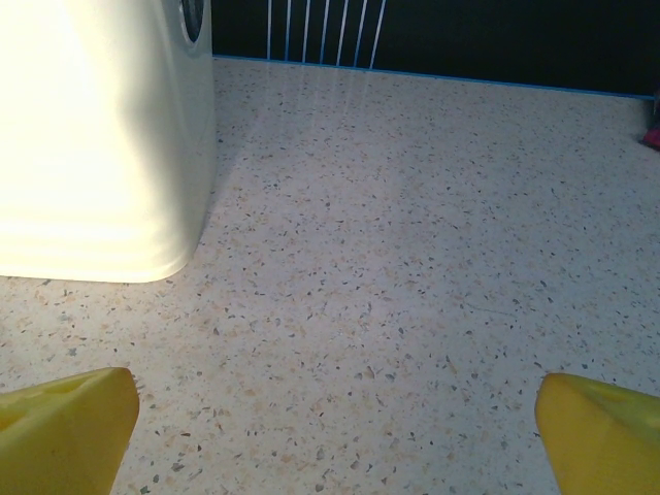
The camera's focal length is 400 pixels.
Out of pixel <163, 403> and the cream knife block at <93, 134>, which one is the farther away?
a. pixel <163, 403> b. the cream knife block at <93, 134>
a
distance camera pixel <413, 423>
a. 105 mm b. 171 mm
b
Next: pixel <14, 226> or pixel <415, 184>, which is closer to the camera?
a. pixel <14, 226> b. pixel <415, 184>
a
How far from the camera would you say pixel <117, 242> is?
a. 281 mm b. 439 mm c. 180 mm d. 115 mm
c
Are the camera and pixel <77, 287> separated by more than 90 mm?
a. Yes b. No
a
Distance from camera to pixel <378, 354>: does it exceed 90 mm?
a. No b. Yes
b
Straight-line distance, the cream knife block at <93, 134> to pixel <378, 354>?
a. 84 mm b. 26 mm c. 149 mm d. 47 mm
c
